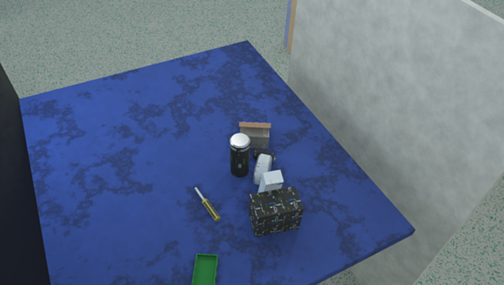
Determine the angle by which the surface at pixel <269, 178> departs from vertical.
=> 76°
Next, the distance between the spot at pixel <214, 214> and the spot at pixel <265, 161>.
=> 19 centimeters
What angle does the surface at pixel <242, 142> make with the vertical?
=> 89°
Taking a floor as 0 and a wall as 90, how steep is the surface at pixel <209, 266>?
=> 0°
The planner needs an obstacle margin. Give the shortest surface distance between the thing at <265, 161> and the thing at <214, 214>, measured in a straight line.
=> 13 centimeters
